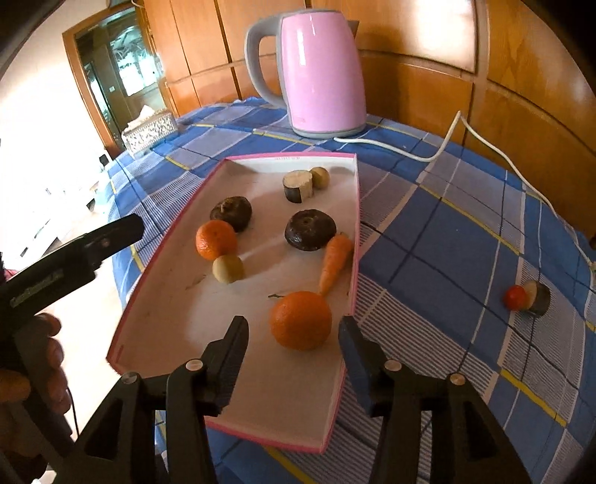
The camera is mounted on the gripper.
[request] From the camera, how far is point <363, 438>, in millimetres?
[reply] It's about 111 mm away.
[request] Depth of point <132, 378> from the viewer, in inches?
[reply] Roughly 2.4 in from the viewpoint.
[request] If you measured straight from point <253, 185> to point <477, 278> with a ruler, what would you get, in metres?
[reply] Best guess: 0.284 m.
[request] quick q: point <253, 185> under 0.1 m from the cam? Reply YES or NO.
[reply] NO
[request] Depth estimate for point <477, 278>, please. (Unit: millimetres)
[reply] Estimated at 171 mm.
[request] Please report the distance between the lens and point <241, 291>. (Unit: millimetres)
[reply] I'd estimate 191 mm.
